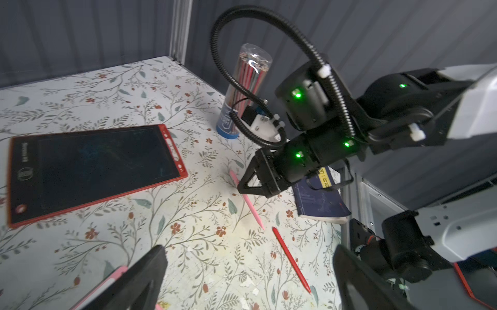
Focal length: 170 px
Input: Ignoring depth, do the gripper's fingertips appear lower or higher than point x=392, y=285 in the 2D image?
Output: higher
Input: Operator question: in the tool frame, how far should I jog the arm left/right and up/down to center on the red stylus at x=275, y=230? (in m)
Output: 0.053 to the right, 0.194 down
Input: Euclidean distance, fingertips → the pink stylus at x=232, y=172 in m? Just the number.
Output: 0.305
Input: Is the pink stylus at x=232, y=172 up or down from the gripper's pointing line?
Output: down
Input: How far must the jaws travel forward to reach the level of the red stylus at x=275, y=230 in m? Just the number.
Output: 0.181
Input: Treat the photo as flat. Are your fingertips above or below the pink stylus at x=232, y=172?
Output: below
